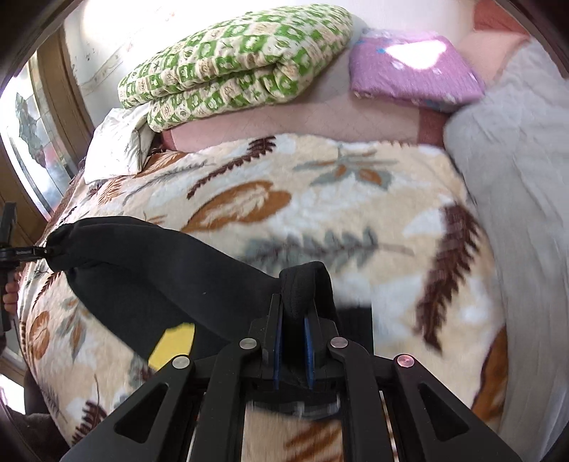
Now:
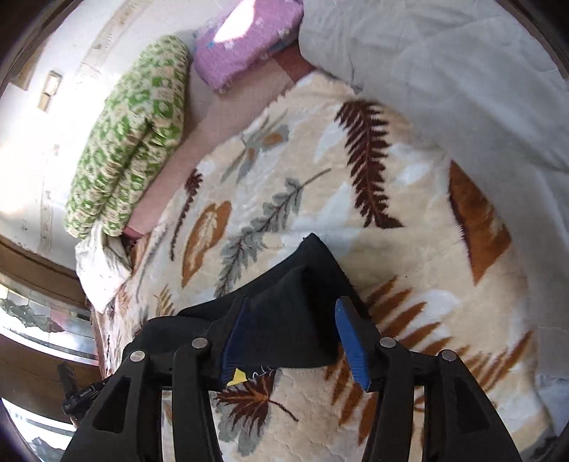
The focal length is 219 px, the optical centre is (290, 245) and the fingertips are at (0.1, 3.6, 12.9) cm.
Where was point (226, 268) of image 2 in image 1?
[243, 257]
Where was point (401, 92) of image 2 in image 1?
[520, 247]
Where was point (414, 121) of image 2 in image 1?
[507, 275]
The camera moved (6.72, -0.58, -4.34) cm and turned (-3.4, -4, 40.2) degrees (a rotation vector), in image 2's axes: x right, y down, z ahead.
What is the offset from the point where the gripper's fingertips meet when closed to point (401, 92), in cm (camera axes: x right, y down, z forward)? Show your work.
Match in image 1: (520, 247)
Lens distortion: too large to triangulate
Depth by eye ~ 13.6 cm
Right of the camera ~ 9.5 cm
Down from the camera ~ -13.1 cm
Offset = (right, down, depth) - fingertips = (9.5, -13.1, 13.6) - (0.1, 3.6, 12.9) = (9.4, -16.7, 0.7) cm
Between the fingers? no
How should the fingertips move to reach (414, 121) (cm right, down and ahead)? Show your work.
Match in image 1: (507, 275)
Lens distortion: too large to triangulate
Depth by eye ~ 15.3 cm
Right of the camera ~ 11.4 cm
Down from the camera ~ -11.3 cm
Offset = (right, down, depth) - fingertips = (11.4, -11.3, 15.3) - (0.1, 3.6, 12.9) = (11.3, -14.9, 2.4) cm
Between the fingers? no
